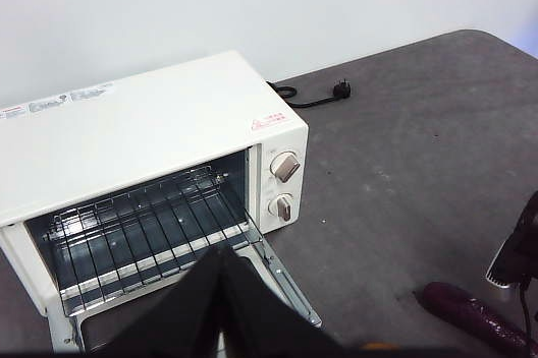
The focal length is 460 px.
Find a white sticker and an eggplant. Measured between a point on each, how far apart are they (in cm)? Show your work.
White sticker: pixel (278, 117), depth ≈ 55.3 cm
Eggplant: pixel (446, 300), depth ≈ 56.8 cm
Difference across the image ≈ 30.4 cm
Depth difference = 56.8 − 55.3 = 1.5 cm
Straight-line distance = √(difference across the image² + depth difference²) = √(30.4² + 1.5²) = 30.4 cm
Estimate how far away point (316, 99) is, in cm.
94.0
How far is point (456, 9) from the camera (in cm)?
107.5
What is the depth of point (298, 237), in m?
0.684
